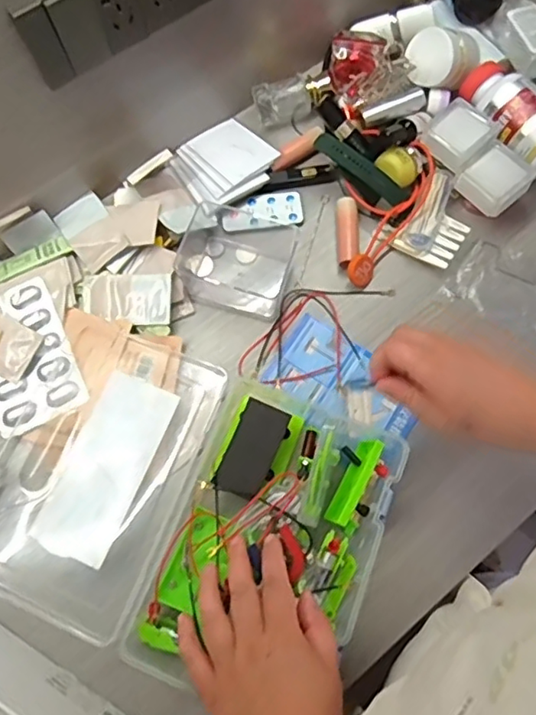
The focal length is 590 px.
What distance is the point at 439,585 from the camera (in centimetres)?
52.6

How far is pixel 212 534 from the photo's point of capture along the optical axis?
0.493m

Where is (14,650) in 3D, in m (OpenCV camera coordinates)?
(-0.193, 0.222, 0.485)

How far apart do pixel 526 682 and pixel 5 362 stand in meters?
0.474

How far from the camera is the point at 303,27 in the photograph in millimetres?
655

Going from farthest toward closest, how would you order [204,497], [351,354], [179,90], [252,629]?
[179,90], [351,354], [204,497], [252,629]

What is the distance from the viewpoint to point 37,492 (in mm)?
523

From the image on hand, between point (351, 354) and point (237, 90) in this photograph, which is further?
point (237, 90)

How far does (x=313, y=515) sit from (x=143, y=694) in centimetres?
19.7

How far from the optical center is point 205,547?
1.611 feet

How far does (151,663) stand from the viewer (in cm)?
47.9

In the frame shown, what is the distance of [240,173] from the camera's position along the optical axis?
0.602 metres

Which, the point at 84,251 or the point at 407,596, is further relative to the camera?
the point at 84,251

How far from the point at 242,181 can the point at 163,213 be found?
0.088 metres

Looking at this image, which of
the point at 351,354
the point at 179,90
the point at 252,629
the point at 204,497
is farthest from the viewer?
the point at 179,90

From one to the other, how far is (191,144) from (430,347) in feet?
1.193

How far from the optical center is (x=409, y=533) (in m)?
0.544

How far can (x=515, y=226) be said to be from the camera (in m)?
0.597

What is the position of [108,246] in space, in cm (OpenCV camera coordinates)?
(-15.7, -11.0, 58.1)

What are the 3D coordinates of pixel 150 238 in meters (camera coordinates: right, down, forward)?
(-0.114, -0.116, 0.571)

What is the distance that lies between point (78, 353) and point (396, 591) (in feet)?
1.156

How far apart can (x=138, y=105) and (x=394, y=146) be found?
272mm

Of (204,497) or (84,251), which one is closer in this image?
(204,497)
